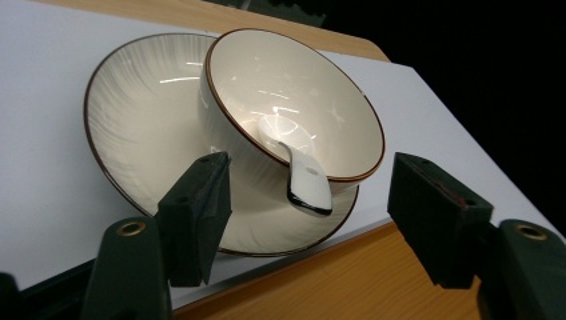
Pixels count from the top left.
Relative to the camera, point [199, 238] sits at a depth of 7.2 cm.
From point [180, 128] to point [187, 243] it is 18.2 cm.
From the viewpoint of this photo, point [187, 243] is 7.0 cm away.
The vector from point [199, 238] to point [426, 184] has a length of 6.4 cm.
Ranking point [180, 128] and point [182, 222] by depth, the farther comes out as point [180, 128].
